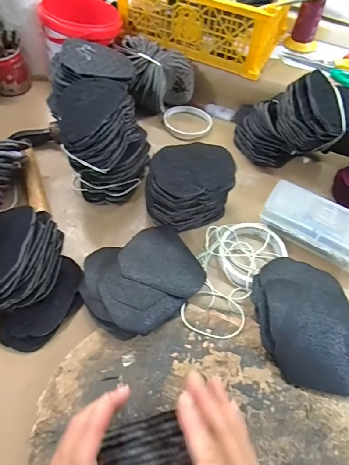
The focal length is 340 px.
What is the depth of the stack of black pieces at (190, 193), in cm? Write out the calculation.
Opposite edges: (144, 187), (234, 187)
Actual size ≈ 12.4 cm
Apparent size = 234 - 144 = 90 px
Depth = focal length * actual size / apparent size = 340 * 12.4 / 90 = 46.8 cm
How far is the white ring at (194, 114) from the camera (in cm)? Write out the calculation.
Opposite edges: (163, 123), (212, 123)
Actual size ≈ 8.9 cm
Apparent size = 212 - 163 = 49 px
Depth = focal length * actual size / apparent size = 340 * 8.9 / 49 = 61.8 cm
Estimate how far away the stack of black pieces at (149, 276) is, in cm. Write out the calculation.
Opposite edges: (90, 313), (190, 251)
Actual size ≈ 14.6 cm
Apparent size = sqrt((190 - 90)^2 + (313 - 251)^2) = 118 px
Depth = focal length * actual size / apparent size = 340 * 14.6 / 118 = 42.1 cm
